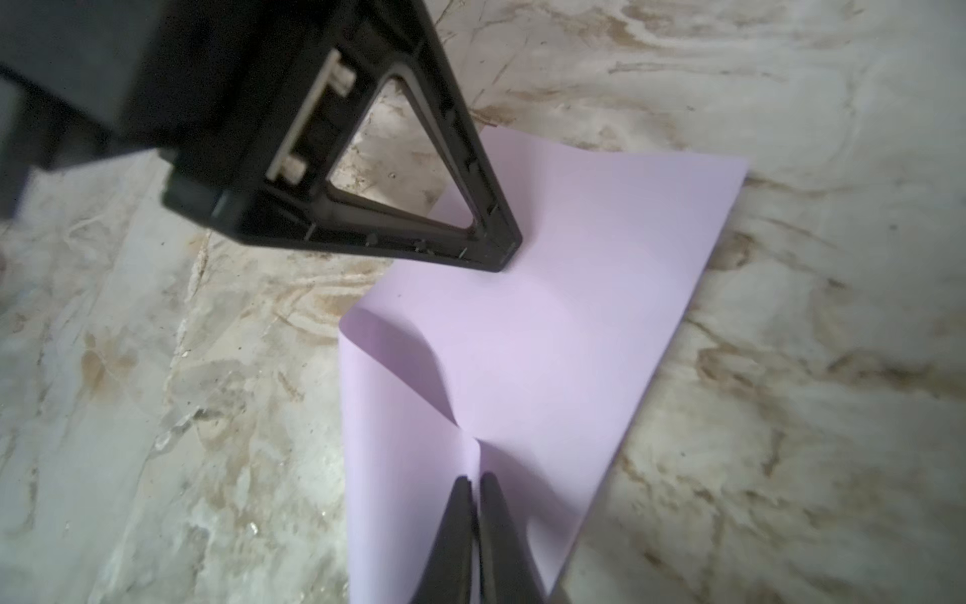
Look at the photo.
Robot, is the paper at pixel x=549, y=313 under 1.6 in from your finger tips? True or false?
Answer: False.
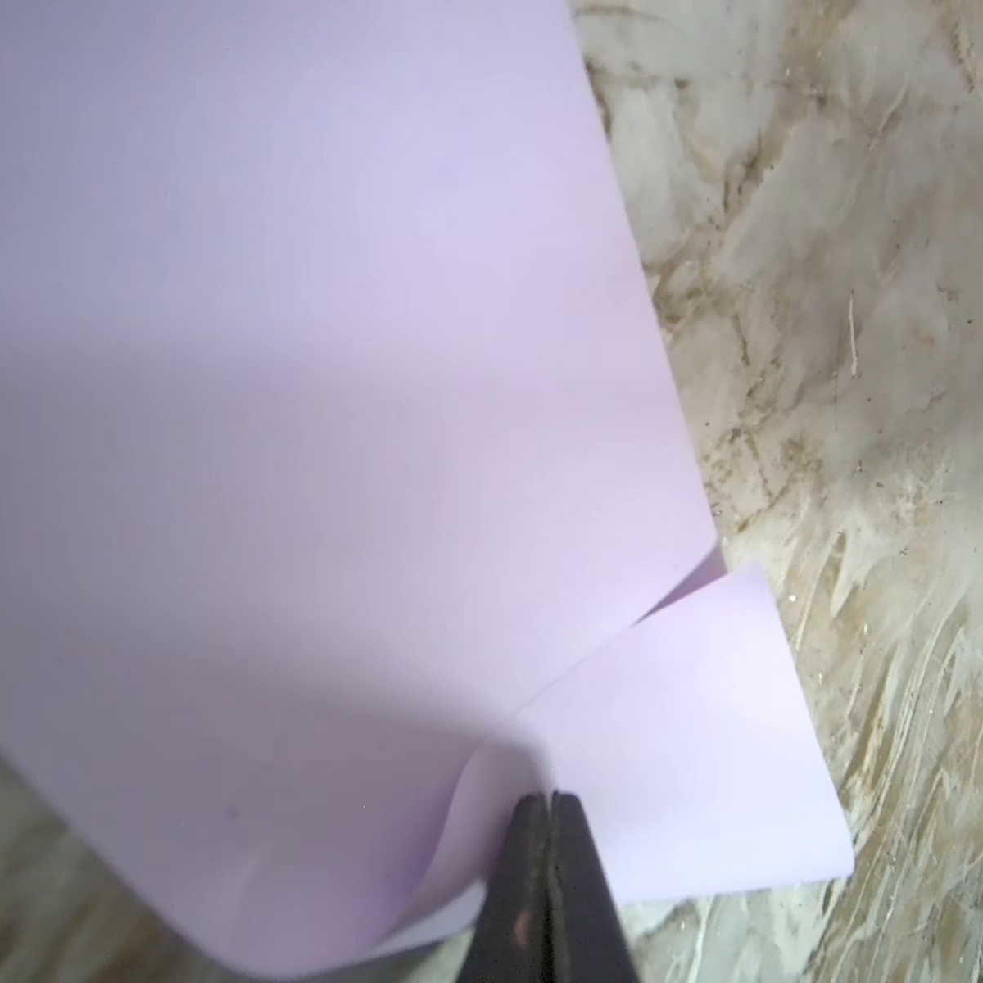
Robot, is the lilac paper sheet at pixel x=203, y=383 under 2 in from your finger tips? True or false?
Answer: False.
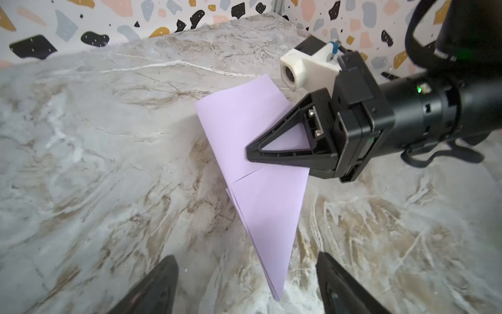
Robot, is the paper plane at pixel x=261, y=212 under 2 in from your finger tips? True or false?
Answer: False.
